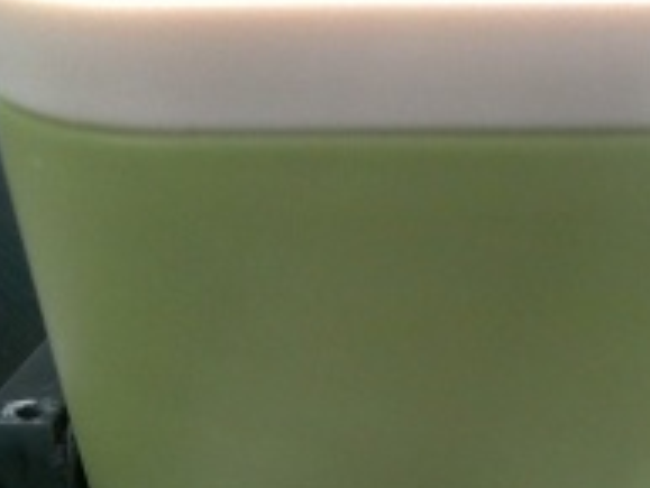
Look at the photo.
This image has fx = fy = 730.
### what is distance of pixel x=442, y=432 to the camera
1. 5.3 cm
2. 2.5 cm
1

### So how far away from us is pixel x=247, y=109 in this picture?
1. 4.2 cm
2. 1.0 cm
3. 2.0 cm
1

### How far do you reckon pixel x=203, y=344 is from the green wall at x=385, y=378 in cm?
1.3 cm

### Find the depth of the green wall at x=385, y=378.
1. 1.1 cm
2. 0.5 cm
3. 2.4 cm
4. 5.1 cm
4

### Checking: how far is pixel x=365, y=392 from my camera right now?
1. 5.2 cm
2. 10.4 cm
1

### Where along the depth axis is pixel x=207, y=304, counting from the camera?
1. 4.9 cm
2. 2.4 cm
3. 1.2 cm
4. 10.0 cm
1

